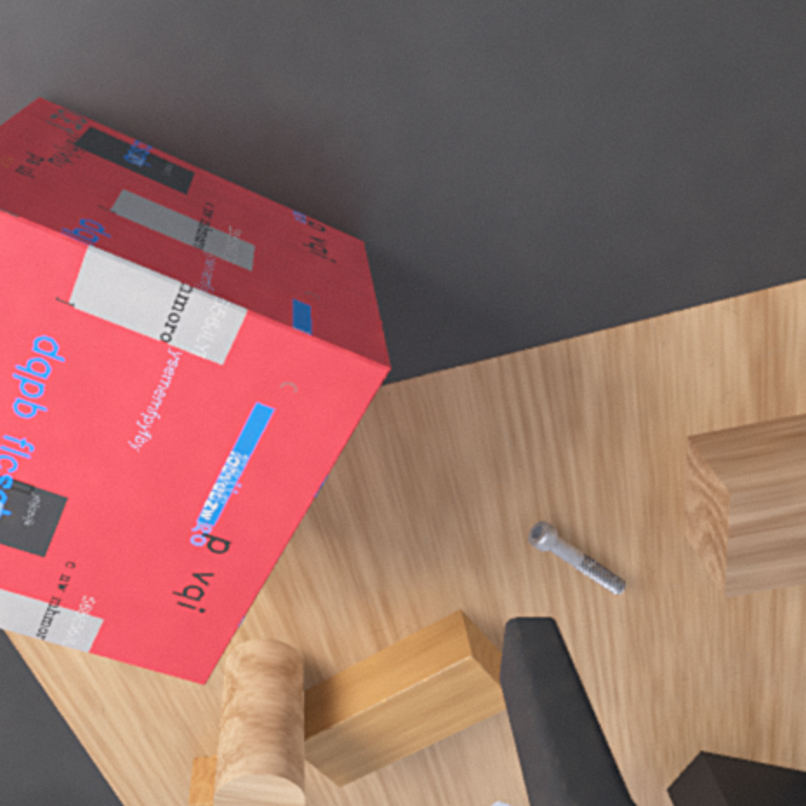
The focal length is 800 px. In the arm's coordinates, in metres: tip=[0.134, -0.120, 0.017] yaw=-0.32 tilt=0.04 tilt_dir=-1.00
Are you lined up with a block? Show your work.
Block: pixel (786, 499)
Spot straight below the gripper: (238, 376)
Error right in the picture ~ 0.198 m
Error up in the picture ~ -0.096 m
Picture right, in the arm's axes = (cos(yaw), sin(yaw)) = (cos(-0.32), sin(-0.32)) = (0.949, -0.315)
Picture up, in the arm's axes = (-sin(yaw), cos(yaw)) = (0.315, 0.949)
Move = error right * picture right + error up * picture up = 0.198 * (0.949, -0.315) + (-0.096) * (0.315, 0.949) = (0.158, -0.153) m
New position = tip + move = (0.134, -0.120) + (0.158, -0.153) = (0.292, -0.273) m
Length of the move = sqrt(0.158**2 + (-0.153)**2) = 0.220 m
Lined up (within 0.02 m)? 0.220 >= 0.02, so no
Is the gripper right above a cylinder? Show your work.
Cylinder: pixel (261, 728)
Spot straight below the gripper: (238, 376)
Error right in the picture ~ -0.010 m, ignoring height (the point only appears right of the landing spot because of the viewpoint)
Error up in the picture ~ -0.202 m
Picture right, in the arm's axes = (cos(yaw), sin(yaw)) = (cos(-0.32), sin(-0.32)) = (0.949, -0.315)
Picture up, in the arm's axes = (-sin(yaw), cos(yaw)) = (0.315, 0.949)
Move = error right * picture right + error up * picture up = -0.010 * (0.949, -0.315) + (-0.202) * (0.315, 0.949) = (-0.073, -0.189) m
New position = tip + move = (0.134, -0.120) + (-0.073, -0.189) = (0.061, -0.309) m
Length of the move = sqrt((-0.073)**2 + (-0.189)**2) = 0.203 m
Lined up (within 0.02 m)? 0.203 >= 0.02, so no
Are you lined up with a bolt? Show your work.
Bolt: pixel (574, 556)
Spot straight below the gripper: (238, 376)
Error right in the picture ~ 0.133 m
Error up in the picture ~ -0.149 m
Picture right, in the arm's axes = (cos(yaw), sin(yaw)) = (cos(-0.32), sin(-0.32)) = (0.949, -0.315)
Picture up, in the arm's axes = (-sin(yaw), cos(yaw)) = (0.315, 0.949)
Move = error right * picture right + error up * picture up = 0.133 * (0.949, -0.315) + (-0.149) * (0.315, 0.949) = (0.079, -0.183) m
New position = tip + move = (0.134, -0.120) + (0.079, -0.183) = (0.213, -0.303) m
Length of the move = sqrt(0.079**2 + (-0.183)**2) = 0.199 m
Lined up (within 0.02 m)? 0.199 >= 0.02, so no
